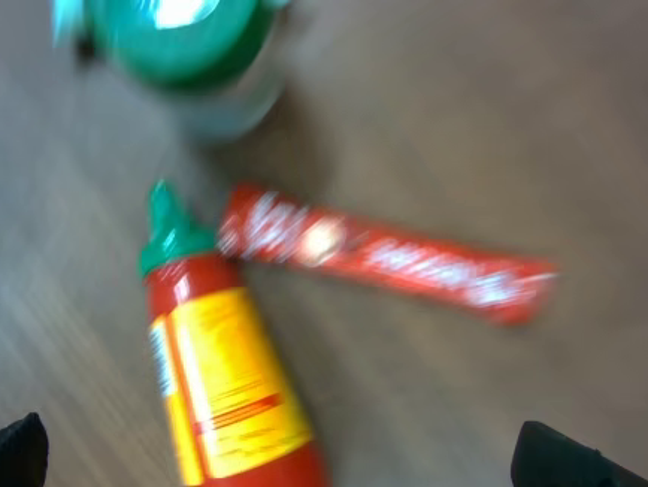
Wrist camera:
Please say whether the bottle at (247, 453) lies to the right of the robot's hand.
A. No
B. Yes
A
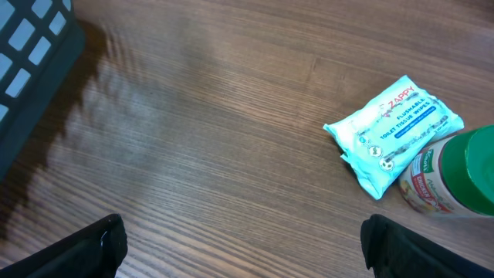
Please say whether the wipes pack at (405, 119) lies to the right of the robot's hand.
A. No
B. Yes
B
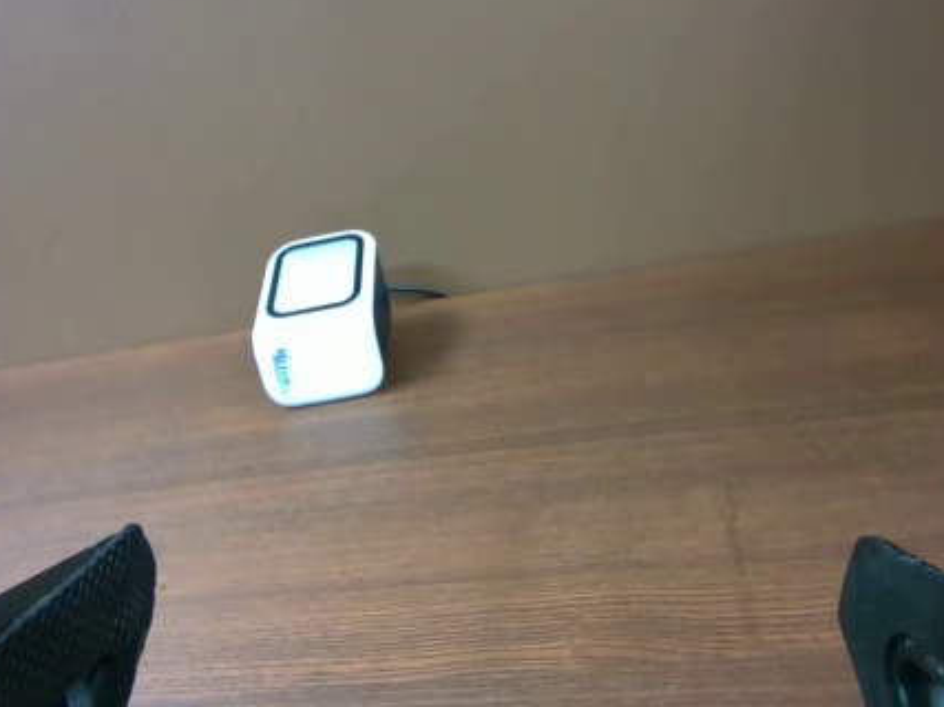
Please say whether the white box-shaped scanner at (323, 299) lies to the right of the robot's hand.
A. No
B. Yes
A
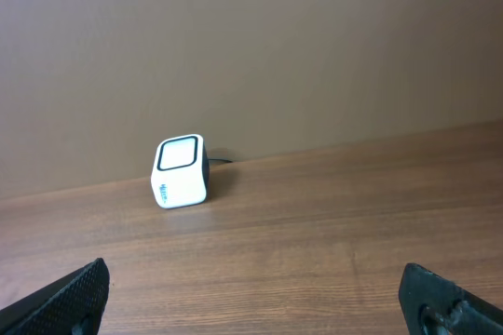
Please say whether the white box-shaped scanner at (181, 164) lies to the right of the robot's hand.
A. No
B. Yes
A
